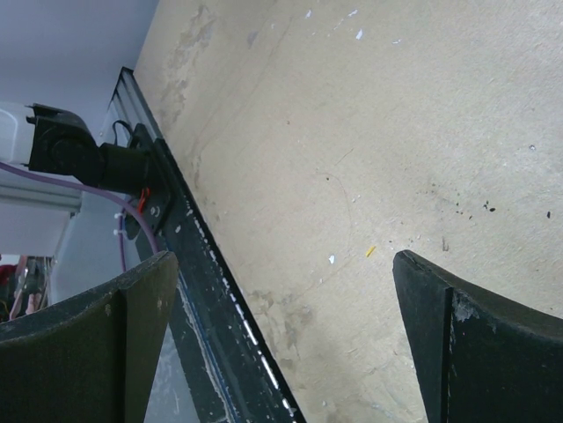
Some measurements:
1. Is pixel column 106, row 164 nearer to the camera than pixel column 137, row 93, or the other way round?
pixel column 106, row 164
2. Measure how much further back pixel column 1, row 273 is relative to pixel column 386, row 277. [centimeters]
131.1
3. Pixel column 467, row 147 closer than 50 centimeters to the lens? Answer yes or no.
yes
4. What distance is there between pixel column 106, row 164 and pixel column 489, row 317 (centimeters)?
48.6
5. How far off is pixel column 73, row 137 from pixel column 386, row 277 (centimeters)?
39.2
